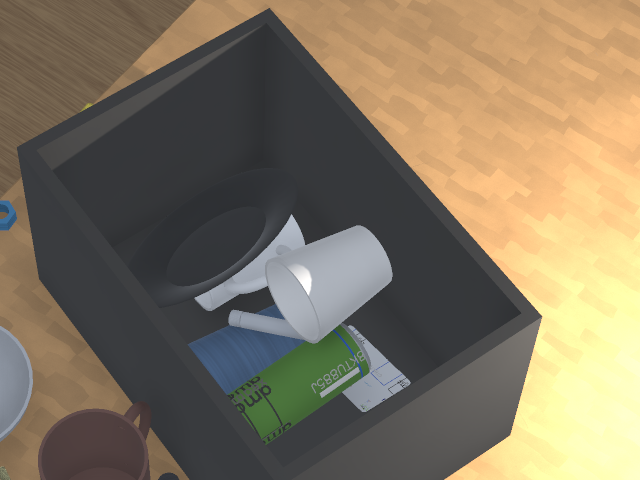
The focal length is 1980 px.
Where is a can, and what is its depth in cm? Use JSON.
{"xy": [301, 382], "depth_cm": 165.3}
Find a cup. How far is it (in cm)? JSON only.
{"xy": [327, 280], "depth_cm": 163.6}
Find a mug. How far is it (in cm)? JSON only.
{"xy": [97, 446], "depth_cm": 171.2}
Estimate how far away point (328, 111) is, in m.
1.724
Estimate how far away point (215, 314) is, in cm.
183.5
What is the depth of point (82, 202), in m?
1.773
